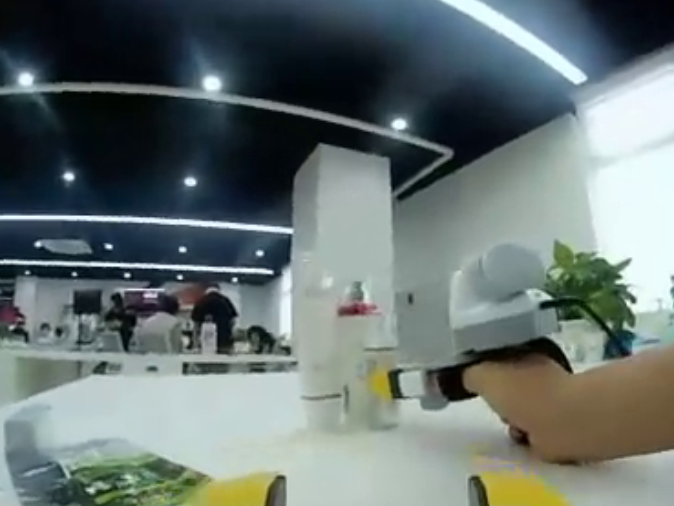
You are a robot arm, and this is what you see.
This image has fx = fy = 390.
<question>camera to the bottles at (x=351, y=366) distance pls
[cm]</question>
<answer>36.5</answer>
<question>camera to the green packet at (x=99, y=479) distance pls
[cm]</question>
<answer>17.0</answer>
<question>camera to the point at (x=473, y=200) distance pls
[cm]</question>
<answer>319.2</answer>
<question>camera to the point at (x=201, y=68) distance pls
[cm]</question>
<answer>232.5</answer>
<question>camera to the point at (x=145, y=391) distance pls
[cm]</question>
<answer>59.1</answer>
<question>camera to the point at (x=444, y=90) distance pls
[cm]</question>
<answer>254.3</answer>
